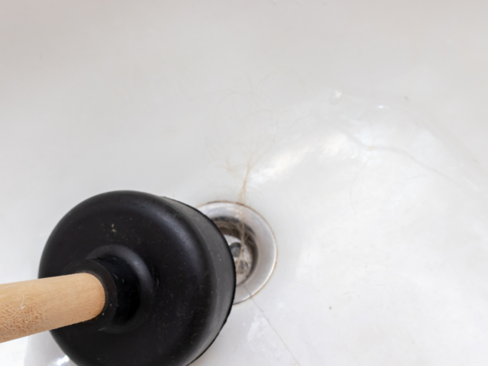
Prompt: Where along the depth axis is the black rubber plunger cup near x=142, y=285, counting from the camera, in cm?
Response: approx. 29.6 cm

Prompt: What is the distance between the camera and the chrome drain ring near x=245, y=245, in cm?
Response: approx. 40.2 cm

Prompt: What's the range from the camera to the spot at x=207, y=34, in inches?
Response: approx. 14.3 in

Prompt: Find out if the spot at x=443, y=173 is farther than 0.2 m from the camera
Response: yes

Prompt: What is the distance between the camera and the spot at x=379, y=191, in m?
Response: approx. 0.369 m

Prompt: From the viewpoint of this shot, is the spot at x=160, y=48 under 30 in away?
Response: yes

